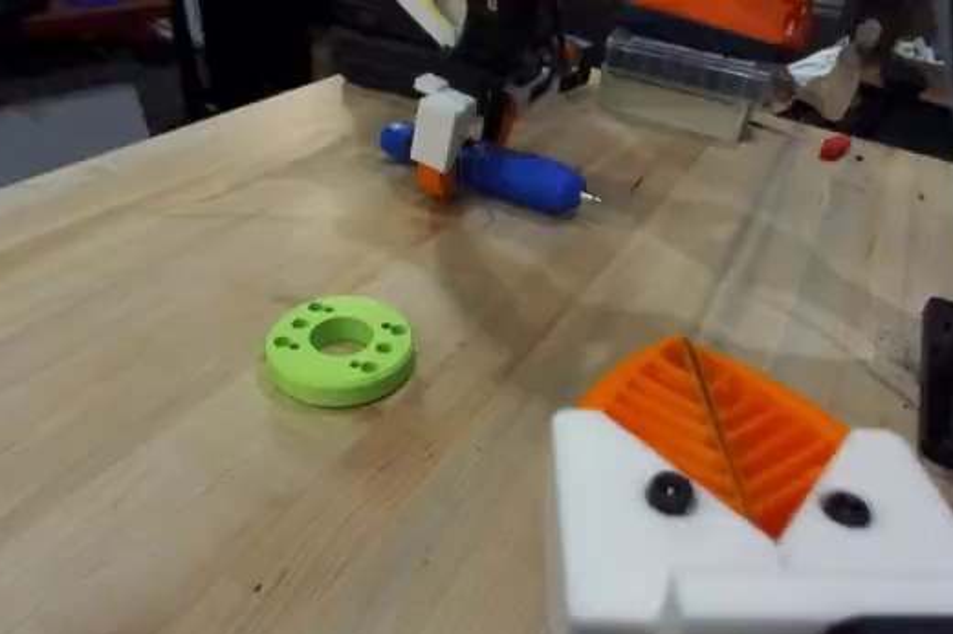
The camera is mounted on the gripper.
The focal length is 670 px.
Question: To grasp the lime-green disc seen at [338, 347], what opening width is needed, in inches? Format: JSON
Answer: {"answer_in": 3.4}

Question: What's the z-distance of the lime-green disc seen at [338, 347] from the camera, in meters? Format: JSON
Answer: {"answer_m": 0.430}

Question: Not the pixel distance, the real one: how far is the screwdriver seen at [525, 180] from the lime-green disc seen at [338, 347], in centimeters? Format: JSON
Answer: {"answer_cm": 24.9}

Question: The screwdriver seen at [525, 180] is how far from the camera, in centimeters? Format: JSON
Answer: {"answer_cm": 59.2}

